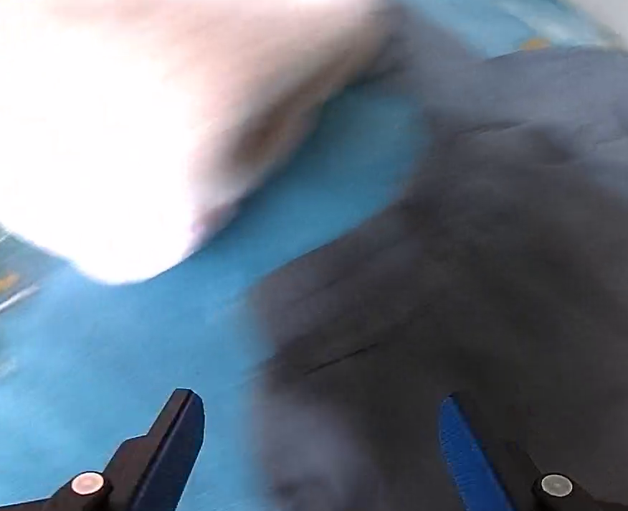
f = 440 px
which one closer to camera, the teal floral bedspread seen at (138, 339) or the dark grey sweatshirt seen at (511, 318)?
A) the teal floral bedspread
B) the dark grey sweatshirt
A

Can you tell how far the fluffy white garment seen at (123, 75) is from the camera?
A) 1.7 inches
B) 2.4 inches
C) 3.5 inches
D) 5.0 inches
D

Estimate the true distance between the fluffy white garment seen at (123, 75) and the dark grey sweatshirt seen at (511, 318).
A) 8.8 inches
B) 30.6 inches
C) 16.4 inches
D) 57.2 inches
A

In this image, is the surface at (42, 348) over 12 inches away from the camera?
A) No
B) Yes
A

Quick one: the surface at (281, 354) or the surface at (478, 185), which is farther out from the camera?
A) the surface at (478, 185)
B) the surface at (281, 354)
A

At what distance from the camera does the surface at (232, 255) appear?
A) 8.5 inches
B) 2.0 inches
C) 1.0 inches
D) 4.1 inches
A

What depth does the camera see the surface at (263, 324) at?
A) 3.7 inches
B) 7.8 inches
B

